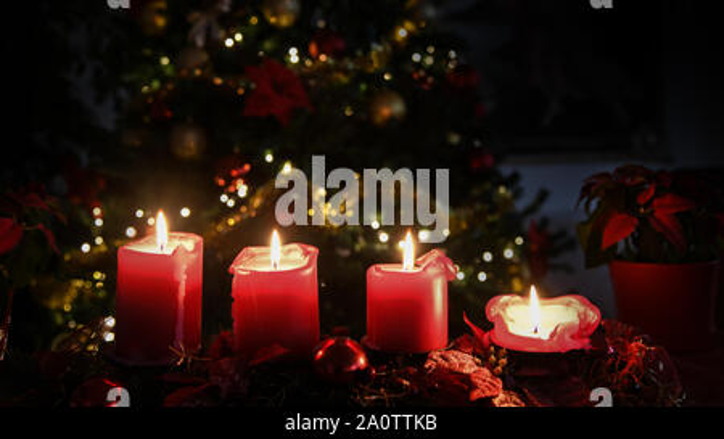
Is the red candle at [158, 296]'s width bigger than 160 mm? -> No
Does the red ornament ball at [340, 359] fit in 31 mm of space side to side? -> No
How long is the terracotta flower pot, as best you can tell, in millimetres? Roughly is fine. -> Probably 114 mm.
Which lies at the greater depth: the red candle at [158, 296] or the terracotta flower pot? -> The terracotta flower pot, it's more distant.
